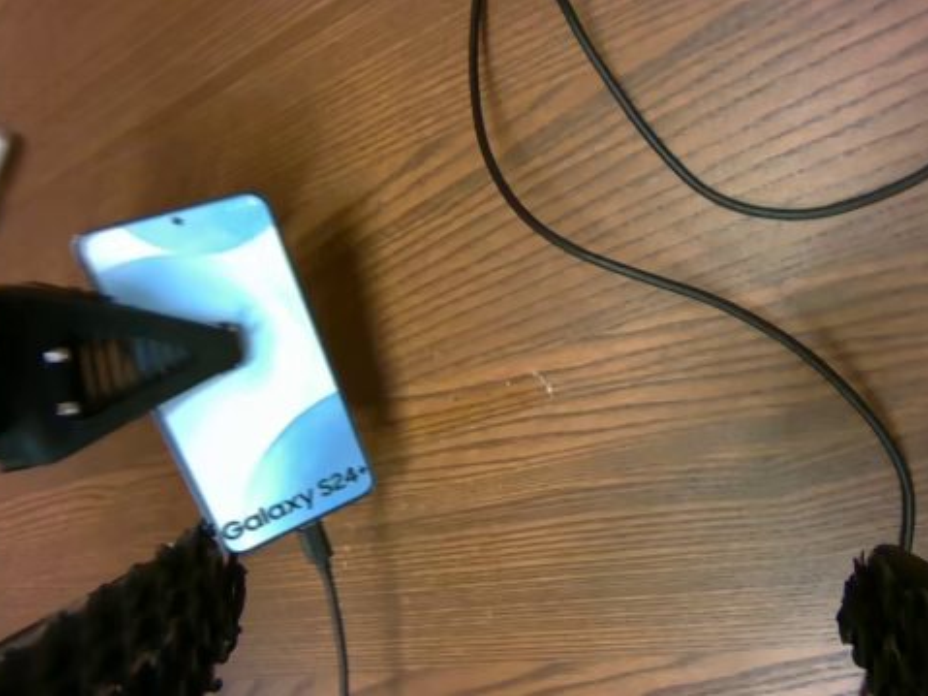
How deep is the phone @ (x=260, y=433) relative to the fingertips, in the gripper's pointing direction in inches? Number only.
6.8
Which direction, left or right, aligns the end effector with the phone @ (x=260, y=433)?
left
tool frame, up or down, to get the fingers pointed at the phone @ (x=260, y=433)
down
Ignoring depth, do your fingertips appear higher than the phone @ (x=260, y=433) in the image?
no
